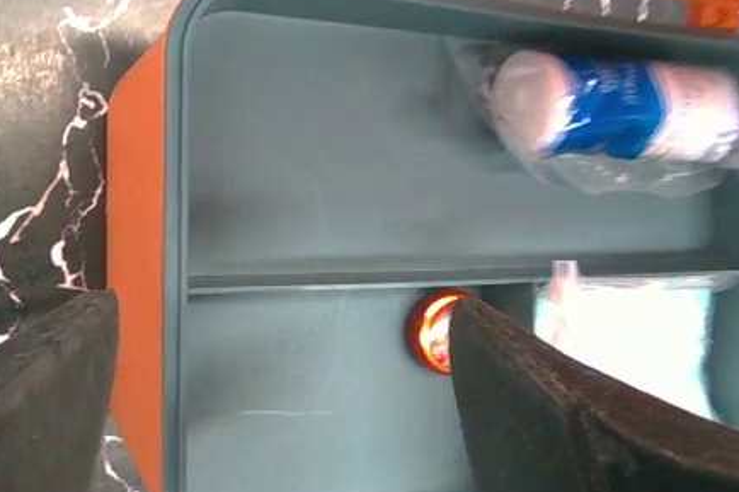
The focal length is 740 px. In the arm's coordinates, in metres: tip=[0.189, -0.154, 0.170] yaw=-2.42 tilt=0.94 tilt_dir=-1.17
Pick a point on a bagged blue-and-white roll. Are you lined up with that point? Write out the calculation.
Bagged blue-and-white roll: at (632, 111)
Going straight down, the gripper lands at: (217, 293)
Offset right in the picture ≈ 0.119 m
Offset up in the picture ≈ 0.050 m
Picture right, in the arm's axes = (cos(yaw), sin(yaw)) = (cos(-2.42), sin(-2.42)) = (-0.751, -0.661)
Picture up, in the arm's axes = (-sin(yaw), cos(yaw)) = (0.661, -0.751)
Move = offset right * picture right + offset up * picture up = 0.119 * (-0.751, -0.661) + 0.050 * (0.661, -0.751) = (-0.056, -0.116) m
Target = tip + move = (0.189, -0.154) + (-0.056, -0.116) = (0.133, -0.270) m
Distance to move = sqrt((-0.056)^2 + (-0.116)^2) = 0.129 m
Lined up (within 0.02 m)? 0.129 >= 0.02, so no
